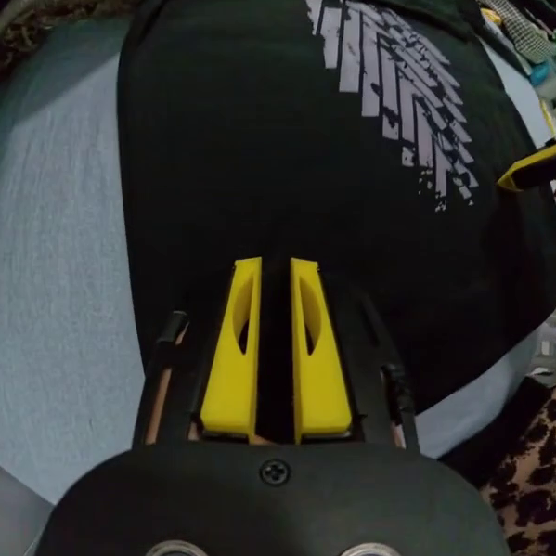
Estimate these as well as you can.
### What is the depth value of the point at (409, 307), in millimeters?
192 mm

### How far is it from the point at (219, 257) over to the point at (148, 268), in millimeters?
47 mm

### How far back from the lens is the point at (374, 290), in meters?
0.186 m

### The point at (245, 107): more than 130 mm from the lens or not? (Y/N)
Y

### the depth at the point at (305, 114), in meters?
0.183 m

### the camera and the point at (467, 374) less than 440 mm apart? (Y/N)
Y

